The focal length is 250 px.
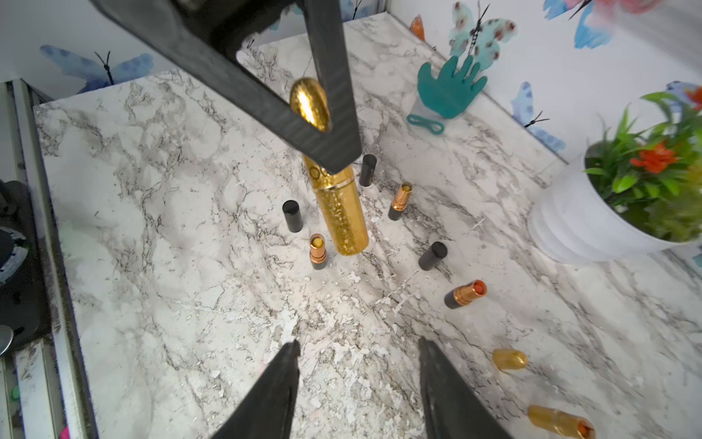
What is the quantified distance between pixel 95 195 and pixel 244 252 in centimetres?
21.0

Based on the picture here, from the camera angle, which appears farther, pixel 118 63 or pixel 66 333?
pixel 118 63

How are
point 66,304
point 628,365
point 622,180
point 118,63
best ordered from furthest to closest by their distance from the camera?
point 118,63
point 628,365
point 66,304
point 622,180

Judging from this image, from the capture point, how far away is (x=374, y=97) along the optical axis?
18.19 inches

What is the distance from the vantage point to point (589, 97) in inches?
15.96

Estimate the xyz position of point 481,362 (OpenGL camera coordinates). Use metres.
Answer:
(0.147, -0.153, -0.279)

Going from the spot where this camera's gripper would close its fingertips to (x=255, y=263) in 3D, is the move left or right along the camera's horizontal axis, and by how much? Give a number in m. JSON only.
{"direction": "left", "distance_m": 0.120}

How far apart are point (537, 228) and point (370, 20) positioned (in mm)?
554

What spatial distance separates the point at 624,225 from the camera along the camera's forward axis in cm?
24.5

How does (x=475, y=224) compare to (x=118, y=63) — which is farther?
(x=118, y=63)

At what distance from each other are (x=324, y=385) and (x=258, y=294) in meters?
0.116

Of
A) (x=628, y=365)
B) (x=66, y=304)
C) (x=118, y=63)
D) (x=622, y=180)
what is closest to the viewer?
(x=622, y=180)

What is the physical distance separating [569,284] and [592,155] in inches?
6.35

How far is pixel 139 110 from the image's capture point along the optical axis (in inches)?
15.31

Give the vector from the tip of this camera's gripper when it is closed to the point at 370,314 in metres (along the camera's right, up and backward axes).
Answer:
(0.021, -0.055, -0.194)

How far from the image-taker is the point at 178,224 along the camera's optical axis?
312mm

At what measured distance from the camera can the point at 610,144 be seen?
26.4 centimetres

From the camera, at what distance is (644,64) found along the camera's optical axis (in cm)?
34.5

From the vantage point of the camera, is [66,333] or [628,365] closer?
[66,333]

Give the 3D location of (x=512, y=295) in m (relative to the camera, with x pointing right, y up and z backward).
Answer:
(0.207, -0.093, -0.319)

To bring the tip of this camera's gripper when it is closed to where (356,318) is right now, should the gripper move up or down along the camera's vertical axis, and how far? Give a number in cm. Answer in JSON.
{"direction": "down", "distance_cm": 5.8}

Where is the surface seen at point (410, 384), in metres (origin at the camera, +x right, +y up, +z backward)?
(0.062, -0.166, -0.262)

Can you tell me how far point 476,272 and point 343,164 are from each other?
30.5 centimetres

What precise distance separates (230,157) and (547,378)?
0.486m

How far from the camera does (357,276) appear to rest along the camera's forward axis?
307 mm

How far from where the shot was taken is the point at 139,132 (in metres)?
0.371

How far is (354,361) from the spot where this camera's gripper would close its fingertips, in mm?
195
